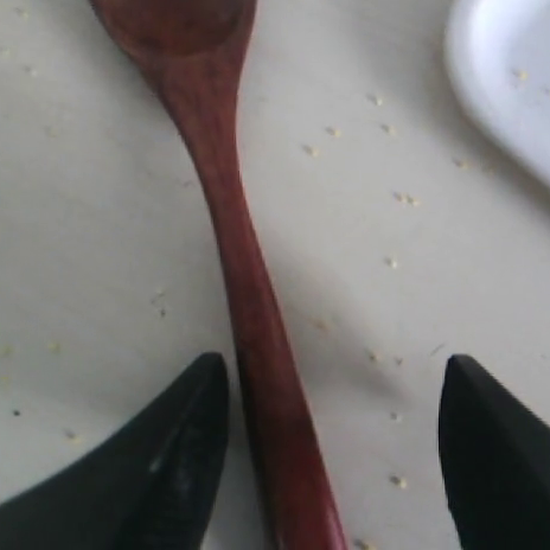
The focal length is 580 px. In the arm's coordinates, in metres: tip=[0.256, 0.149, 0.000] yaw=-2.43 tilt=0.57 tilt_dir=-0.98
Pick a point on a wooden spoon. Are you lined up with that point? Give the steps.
Wooden spoon: at (183, 31)
Going straight down, the gripper lands at: (332, 392)
Error right in the picture: about -0.037 m
Error up in the picture: about 0.084 m
Picture right, in the arm's axes = (cos(yaw), sin(yaw)) = (cos(-2.43), sin(-2.43)) = (-0.757, -0.653)
Picture up, in the arm's axes = (-sin(yaw), cos(yaw)) = (0.653, -0.757)
Move = error right * picture right + error up * picture up = -0.037 * (-0.757, -0.653) + 0.084 * (0.653, -0.757) = (0.083, -0.039) m
New position = tip + move = (0.256, 0.149) + (0.083, -0.039) = (0.339, 0.110) m
Length of the move = sqrt(0.083^2 + (-0.039)^2) = 0.092 m
Lined up (within 0.02 m)? 0.092 >= 0.02, so no
